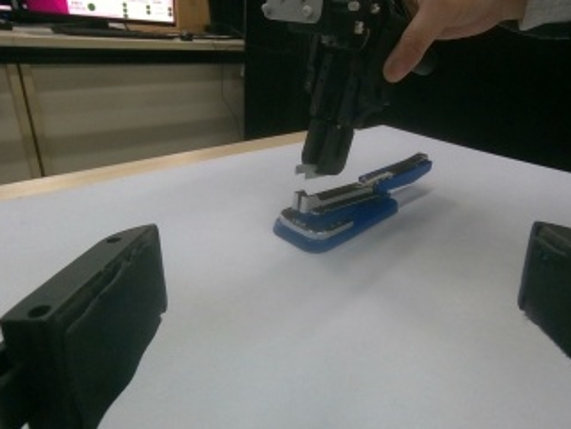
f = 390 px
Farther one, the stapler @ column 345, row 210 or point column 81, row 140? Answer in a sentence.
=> Of the stapler @ column 345, row 210 and point column 81, row 140, the one farther from the camera is point column 81, row 140.
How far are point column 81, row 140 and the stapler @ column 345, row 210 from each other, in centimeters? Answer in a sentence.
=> Between point column 81, row 140 and the stapler @ column 345, row 210, the distance is 137.9 cm.
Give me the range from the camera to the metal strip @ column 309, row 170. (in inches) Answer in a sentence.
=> The estimated depth of the metal strip @ column 309, row 170 from the camera is 12.3 in.
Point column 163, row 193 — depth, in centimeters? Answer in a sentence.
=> The depth of point column 163, row 193 is 39.7 cm.
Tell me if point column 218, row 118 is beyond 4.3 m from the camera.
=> No.
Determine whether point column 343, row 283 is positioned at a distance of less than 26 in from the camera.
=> Yes.
